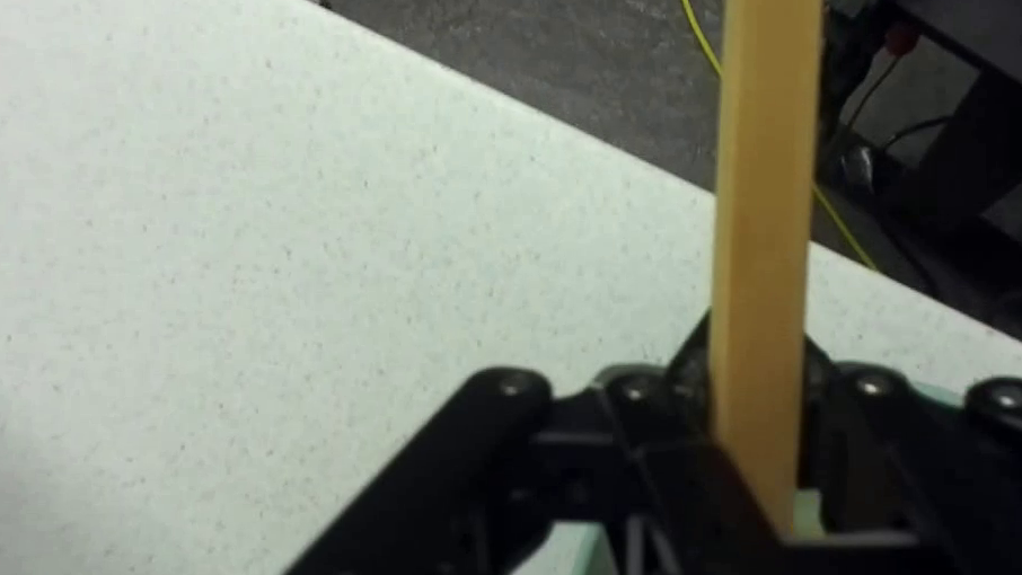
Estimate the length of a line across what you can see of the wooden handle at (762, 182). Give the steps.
True span ≈ 1.5 cm
Opposite edges: (717, 180), (810, 185)
Apparent span = √((810 - 717)² + (185 - 180)²) = 93 px
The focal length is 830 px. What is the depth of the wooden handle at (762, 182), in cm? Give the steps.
Depth = focal length × true span / apparent span = 830 × 1.5 / 93 = 13.4 cm
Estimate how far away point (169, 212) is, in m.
0.402
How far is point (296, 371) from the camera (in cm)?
37.5
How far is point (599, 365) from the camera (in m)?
0.343
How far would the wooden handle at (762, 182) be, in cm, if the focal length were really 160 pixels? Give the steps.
Depth = focal length × true span / apparent span = 160 × 1.5 / 93 = 2.6 cm
